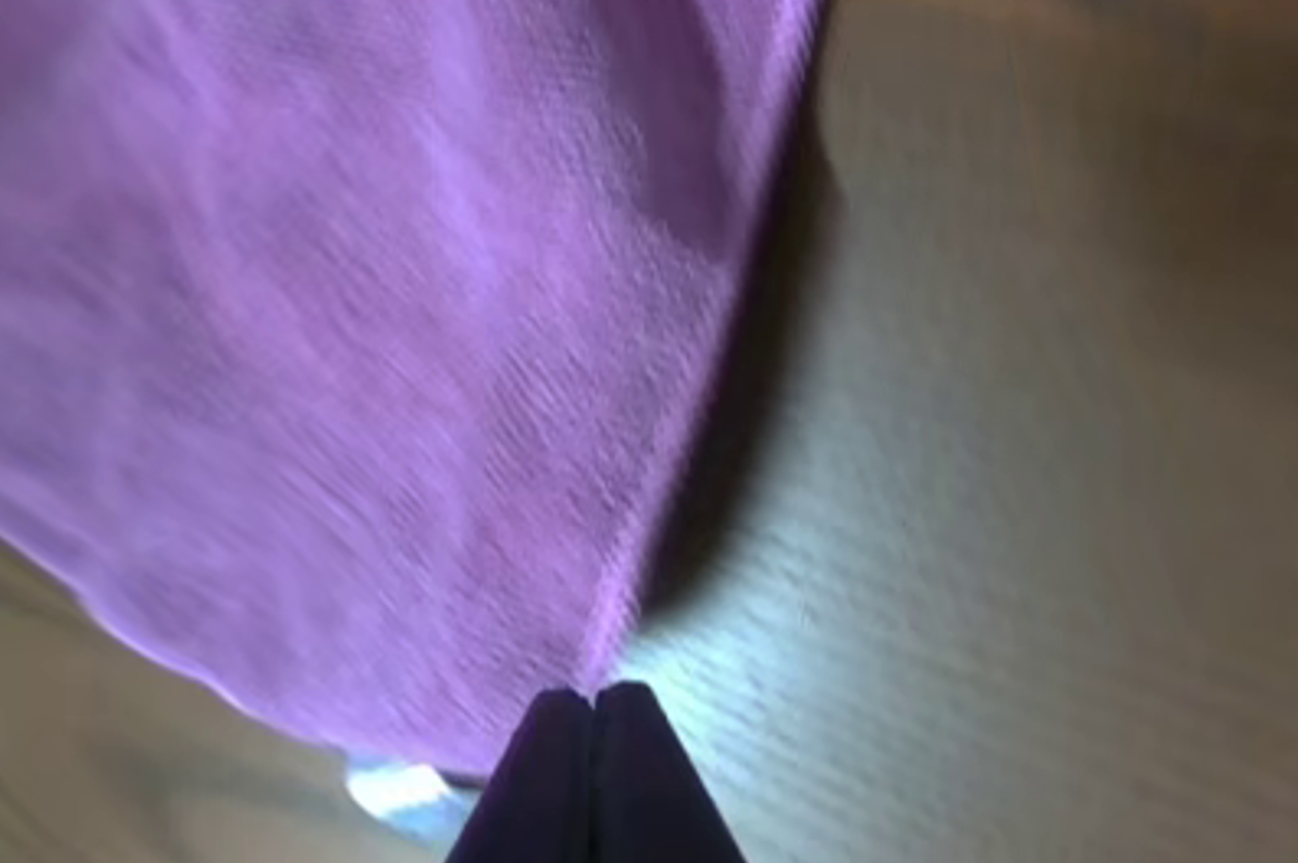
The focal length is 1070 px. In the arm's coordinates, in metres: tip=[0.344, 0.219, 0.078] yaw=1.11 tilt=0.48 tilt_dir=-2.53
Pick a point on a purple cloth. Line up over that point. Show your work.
Purple cloth: pixel (237, 106)
Where the gripper would land: (808, 488)
Gap right in the picture ≈ -0.114 m
Gap up in the picture ≈ 0.063 m
Picture right, in the arm's axes = (cos(yaw), sin(yaw)) = (cos(1.11), sin(1.11)) = (0.445, 0.896)
Picture up, in the arm's axes = (-sin(yaw), cos(yaw)) = (-0.896, 0.445)
Move = gap right · picture right + gap up · picture up = -0.114 · (0.445, 0.896) + 0.063 · (-0.896, 0.445) = (-0.107, -0.074) m
Target = tip + move = (0.344, 0.219) + (-0.107, -0.074) = (0.237, 0.145) m
Length of the move = √((-0.107)² + (-0.074)²) = 0.130 m
Already lined up (within 0.02 m)? 0.130 ≥ 0.02, so no
